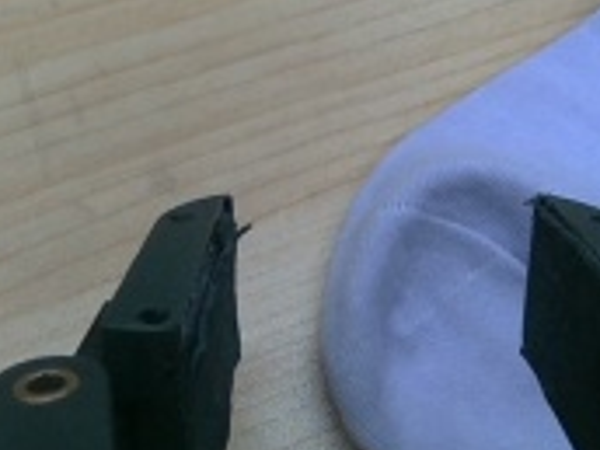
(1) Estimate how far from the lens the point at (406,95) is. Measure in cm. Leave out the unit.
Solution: 15.9
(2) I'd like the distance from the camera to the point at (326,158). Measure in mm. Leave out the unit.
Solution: 151
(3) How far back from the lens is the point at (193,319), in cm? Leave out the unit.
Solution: 7.7
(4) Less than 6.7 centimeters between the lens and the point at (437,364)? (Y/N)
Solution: N
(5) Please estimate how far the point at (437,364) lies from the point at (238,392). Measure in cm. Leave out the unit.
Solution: 3.4
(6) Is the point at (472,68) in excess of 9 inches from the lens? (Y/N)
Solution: N
